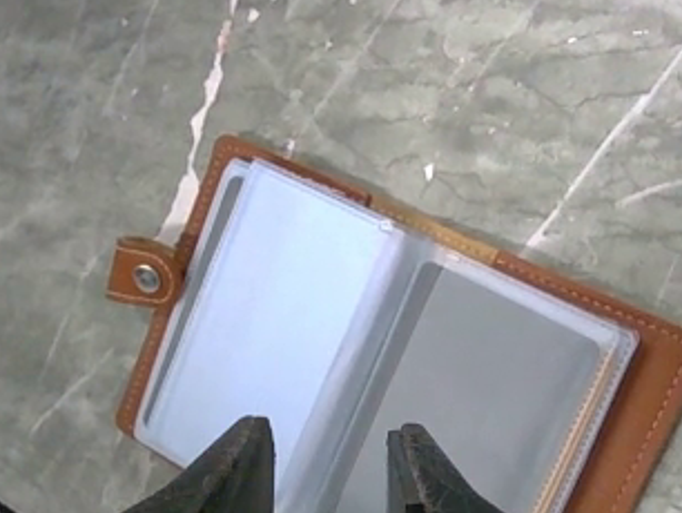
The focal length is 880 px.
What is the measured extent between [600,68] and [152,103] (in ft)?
0.492

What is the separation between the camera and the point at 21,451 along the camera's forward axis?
32.4cm

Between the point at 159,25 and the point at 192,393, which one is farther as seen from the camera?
the point at 159,25

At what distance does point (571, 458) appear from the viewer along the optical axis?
0.214 m

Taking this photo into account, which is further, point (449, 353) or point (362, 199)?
point (362, 199)

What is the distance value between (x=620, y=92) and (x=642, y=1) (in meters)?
0.023

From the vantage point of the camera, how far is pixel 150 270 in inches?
10.81

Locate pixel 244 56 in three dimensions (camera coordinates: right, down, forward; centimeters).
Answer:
(-3.1, -6.3, 28.6)

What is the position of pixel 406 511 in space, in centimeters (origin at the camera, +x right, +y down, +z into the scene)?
(0.8, 2.9, 9.9)

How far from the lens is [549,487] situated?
0.706 feet

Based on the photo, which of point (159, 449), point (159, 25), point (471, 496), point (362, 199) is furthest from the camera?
point (159, 25)

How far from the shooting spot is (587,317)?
21.7cm

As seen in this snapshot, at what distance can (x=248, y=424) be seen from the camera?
0.480ft

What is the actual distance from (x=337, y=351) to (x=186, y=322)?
0.056 metres

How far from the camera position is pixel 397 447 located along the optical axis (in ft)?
0.417

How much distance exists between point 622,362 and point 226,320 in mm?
118

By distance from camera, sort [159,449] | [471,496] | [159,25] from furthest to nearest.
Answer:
[159,25]
[159,449]
[471,496]

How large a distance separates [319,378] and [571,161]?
0.299 ft

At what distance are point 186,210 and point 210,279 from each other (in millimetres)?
33

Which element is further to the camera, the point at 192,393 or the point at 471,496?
the point at 192,393

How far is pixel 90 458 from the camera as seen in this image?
0.307 m

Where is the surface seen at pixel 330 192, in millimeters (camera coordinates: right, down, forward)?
(-3, -18, 258)

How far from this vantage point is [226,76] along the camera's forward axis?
11.38 inches
